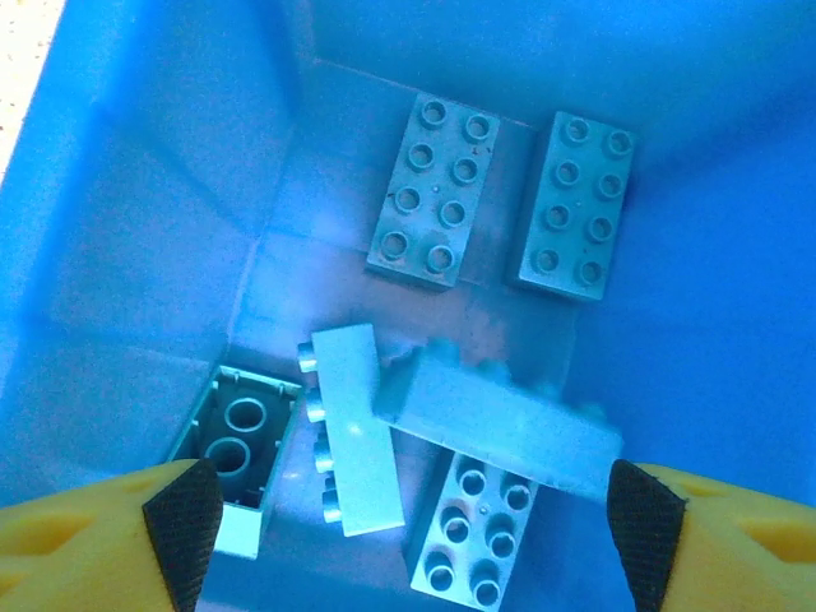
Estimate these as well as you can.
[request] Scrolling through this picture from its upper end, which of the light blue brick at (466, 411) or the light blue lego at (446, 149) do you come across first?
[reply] the light blue lego
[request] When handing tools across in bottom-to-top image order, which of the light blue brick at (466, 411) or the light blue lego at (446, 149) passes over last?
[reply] the light blue lego
